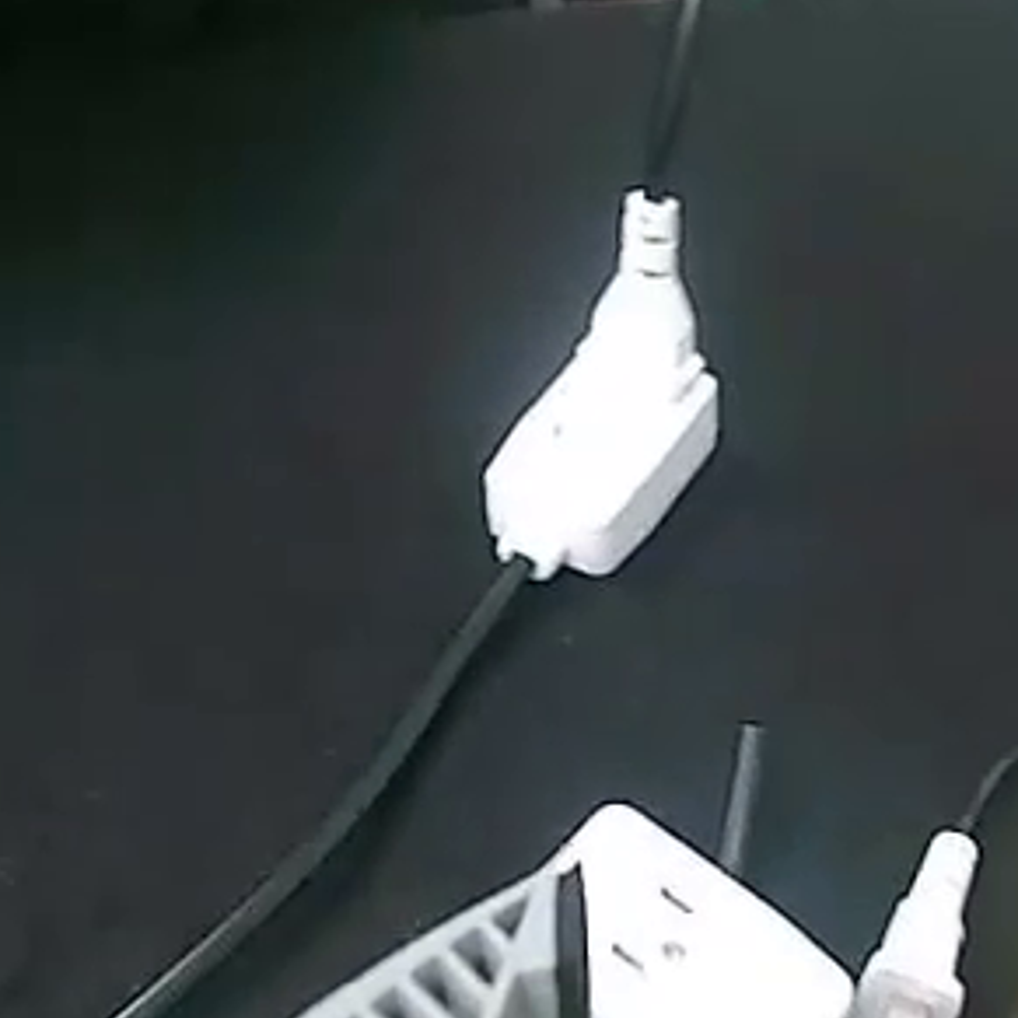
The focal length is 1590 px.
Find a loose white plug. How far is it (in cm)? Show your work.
Position in the image: (911, 963)
Edges: (883, 943), (964, 984)
Size in pixels = √((964 − 883)² + (984 − 943)²) = 91 px
Actual size ≈ 1.3 cm
Distance from the camera = focal length × actual size ÷ size in pixels = 1590 × 1.3 ÷ 91 = 22.7 cm
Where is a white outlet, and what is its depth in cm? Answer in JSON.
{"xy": [697, 984], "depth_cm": 23.5}
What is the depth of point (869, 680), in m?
0.300
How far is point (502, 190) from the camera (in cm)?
38.7
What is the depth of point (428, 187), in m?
0.387
